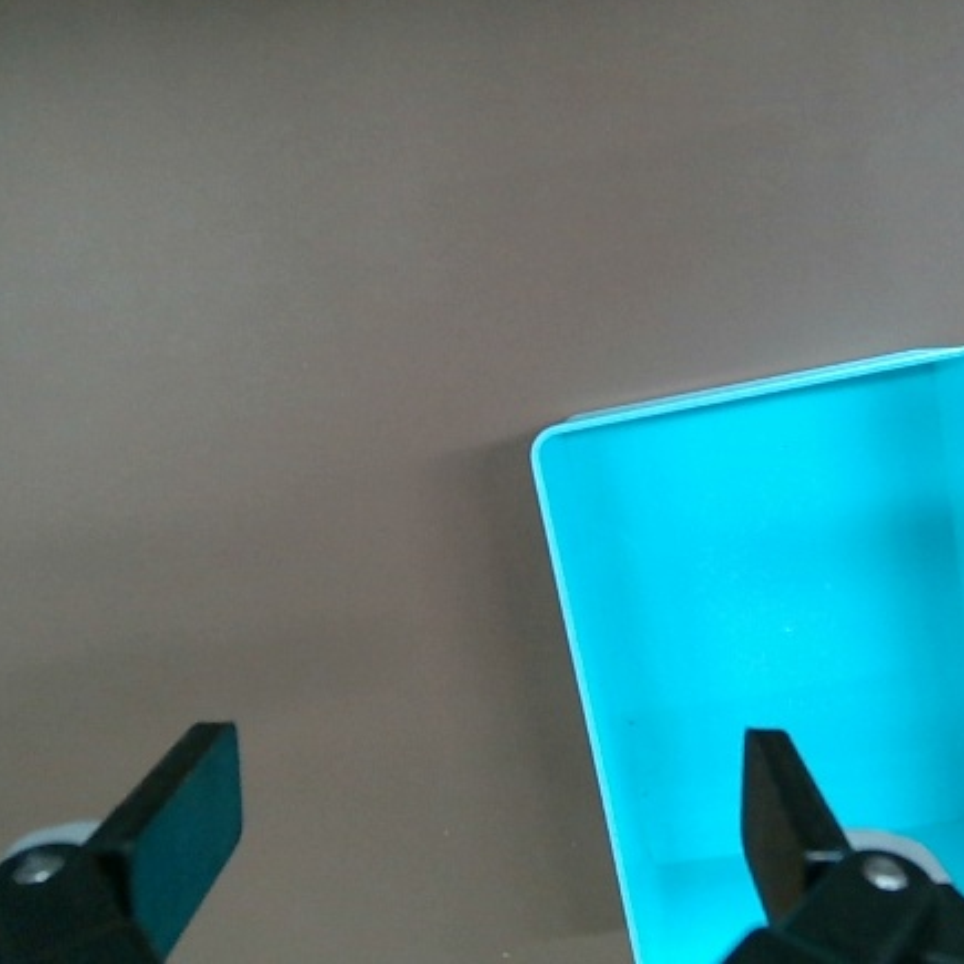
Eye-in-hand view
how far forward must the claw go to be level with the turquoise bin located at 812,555 0.348m forward.
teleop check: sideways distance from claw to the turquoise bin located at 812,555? From here, 0.169m right.
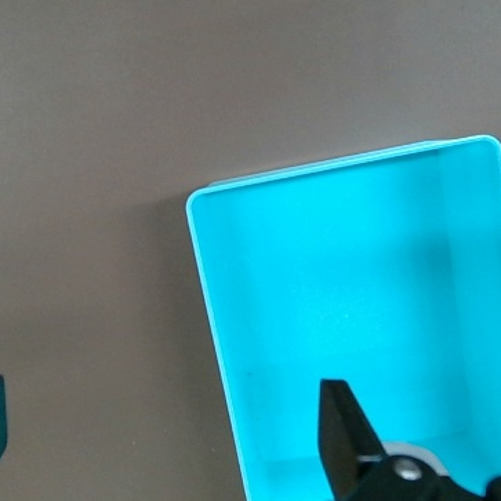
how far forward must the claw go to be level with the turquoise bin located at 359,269 0.347m forward.
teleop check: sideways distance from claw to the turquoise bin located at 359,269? From here, 0.166m right.
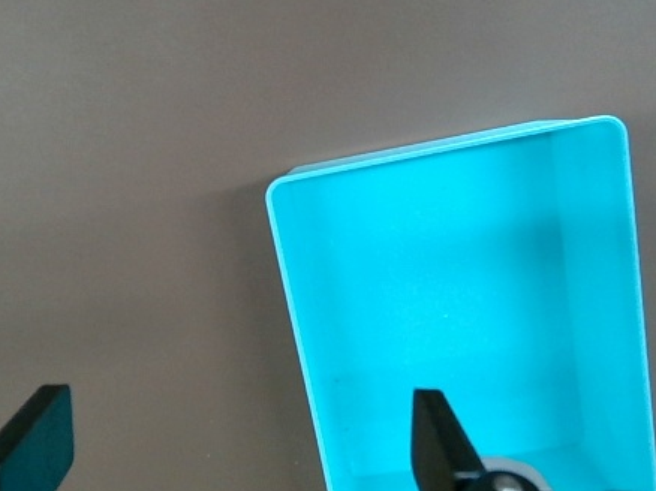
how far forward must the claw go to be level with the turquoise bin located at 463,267 0.331m forward.
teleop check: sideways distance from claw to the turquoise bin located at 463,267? From here, 0.168m right.
